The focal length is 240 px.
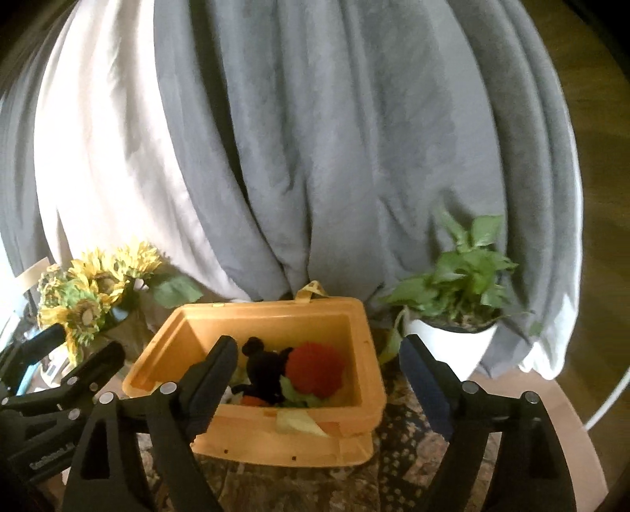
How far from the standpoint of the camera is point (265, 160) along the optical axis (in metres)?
0.32

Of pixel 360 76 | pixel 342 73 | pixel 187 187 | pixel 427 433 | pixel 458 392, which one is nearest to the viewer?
pixel 458 392

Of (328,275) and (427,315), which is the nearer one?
(427,315)

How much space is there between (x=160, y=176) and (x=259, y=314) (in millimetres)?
324

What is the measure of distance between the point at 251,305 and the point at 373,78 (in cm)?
41.0

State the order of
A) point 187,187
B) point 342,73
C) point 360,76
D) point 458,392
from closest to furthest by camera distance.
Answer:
point 458,392
point 342,73
point 360,76
point 187,187

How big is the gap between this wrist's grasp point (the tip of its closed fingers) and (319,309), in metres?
0.21

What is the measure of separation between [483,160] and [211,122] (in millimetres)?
377

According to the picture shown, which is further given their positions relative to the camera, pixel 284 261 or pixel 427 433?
pixel 284 261

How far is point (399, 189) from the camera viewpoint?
365mm

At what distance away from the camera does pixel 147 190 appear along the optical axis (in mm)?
338

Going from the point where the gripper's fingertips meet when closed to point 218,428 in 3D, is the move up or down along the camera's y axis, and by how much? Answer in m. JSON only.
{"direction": "down", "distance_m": 0.141}

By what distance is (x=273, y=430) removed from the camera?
177 mm

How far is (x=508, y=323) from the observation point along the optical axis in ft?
1.01

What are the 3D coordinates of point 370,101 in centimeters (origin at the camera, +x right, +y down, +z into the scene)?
(8.4, -27.2, 31.6)

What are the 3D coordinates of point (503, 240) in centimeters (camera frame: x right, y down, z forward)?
(27.2, -4.6, 28.1)

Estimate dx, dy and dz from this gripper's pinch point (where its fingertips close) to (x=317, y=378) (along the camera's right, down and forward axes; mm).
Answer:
(-2, 94, 147)

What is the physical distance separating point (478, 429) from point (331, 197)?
0.30 meters

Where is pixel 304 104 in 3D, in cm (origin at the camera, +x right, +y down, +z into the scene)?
(-2.1, -25.3, 30.5)

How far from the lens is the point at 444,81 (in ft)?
0.69

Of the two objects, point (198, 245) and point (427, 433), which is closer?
point (427, 433)

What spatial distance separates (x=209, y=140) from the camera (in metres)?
0.28

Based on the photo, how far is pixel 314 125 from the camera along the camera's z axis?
273 mm

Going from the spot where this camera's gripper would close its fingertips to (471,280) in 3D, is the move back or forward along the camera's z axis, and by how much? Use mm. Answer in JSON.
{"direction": "forward", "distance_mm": 90}

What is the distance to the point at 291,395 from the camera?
272mm

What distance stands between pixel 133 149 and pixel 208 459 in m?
0.52

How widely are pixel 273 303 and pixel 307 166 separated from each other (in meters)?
0.22
